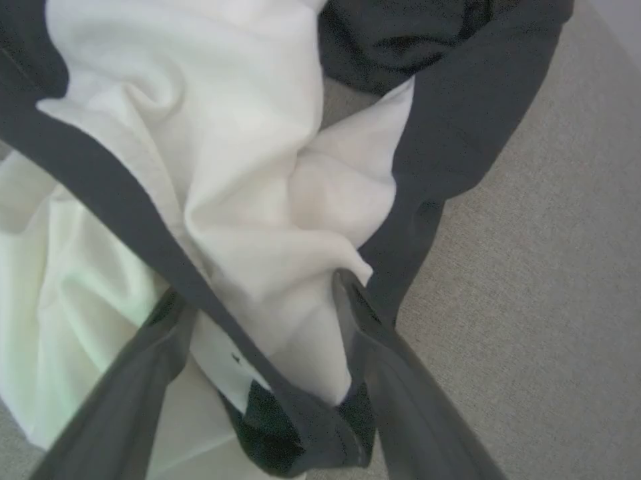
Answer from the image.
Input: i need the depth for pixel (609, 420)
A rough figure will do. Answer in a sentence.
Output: It's about 24 cm away.
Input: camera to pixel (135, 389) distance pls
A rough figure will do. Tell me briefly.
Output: Roughly 6 cm from the viewpoint.
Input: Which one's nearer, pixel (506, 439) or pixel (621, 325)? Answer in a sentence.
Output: It's pixel (506, 439).
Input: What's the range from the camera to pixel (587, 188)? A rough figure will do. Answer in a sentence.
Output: The camera is 23 cm from pixel (587, 188).
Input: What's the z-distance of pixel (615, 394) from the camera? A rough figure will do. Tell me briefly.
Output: About 24 cm from the camera.
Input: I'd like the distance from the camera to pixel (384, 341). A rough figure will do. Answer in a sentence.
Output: Its depth is about 8 cm.
